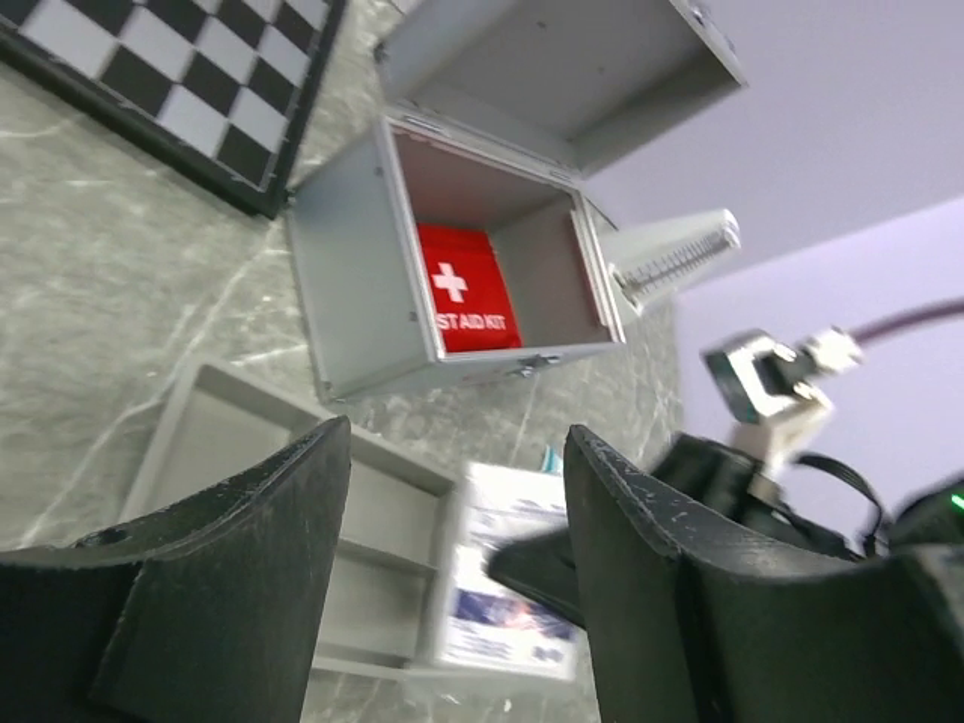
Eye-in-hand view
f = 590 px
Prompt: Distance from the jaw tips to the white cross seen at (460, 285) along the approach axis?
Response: The approach depth from the fingertips to the white cross seen at (460, 285) is about 29.6 cm.

